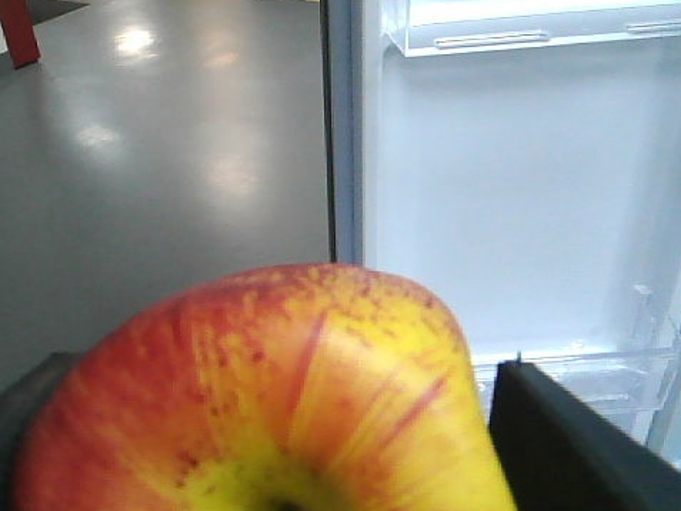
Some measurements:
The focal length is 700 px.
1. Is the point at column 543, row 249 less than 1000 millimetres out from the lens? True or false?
true
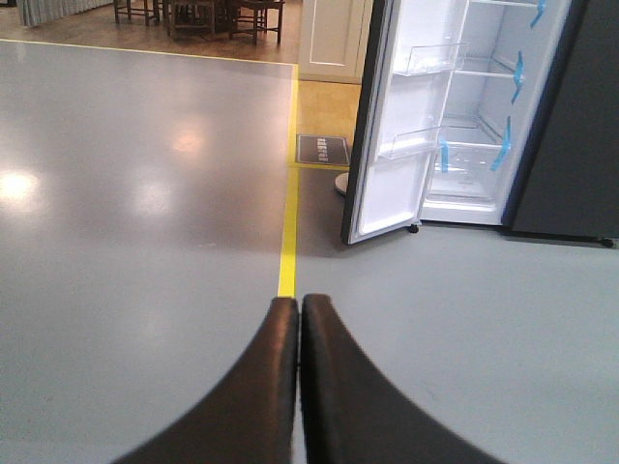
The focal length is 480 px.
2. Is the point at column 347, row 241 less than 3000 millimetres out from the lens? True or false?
true
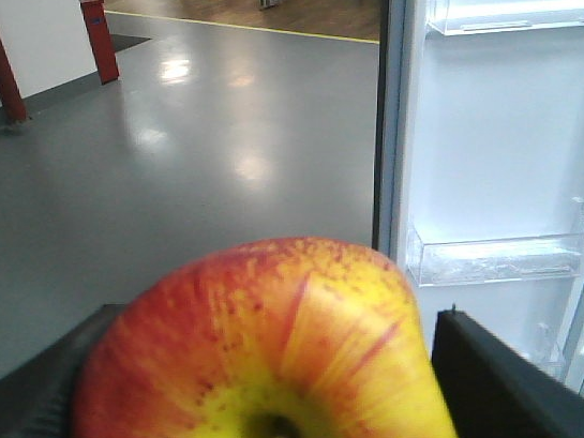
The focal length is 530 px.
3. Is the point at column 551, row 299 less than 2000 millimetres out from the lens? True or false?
true
